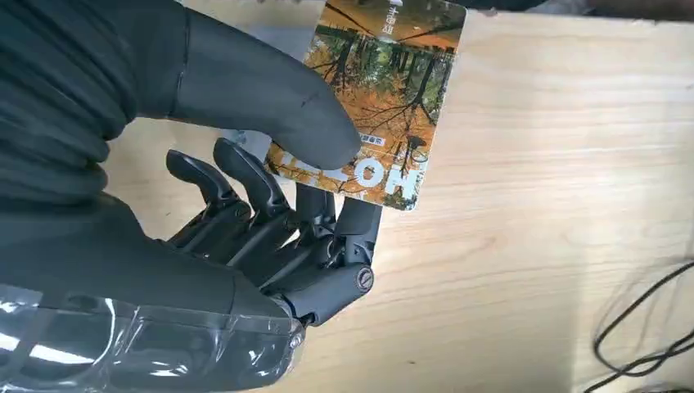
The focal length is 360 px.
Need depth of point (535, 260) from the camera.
I'd say 33 centimetres.
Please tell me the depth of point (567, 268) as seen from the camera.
Maybe 35 centimetres.
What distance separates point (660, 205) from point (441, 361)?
It's about 27 centimetres.
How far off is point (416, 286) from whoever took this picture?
30 centimetres from the camera.
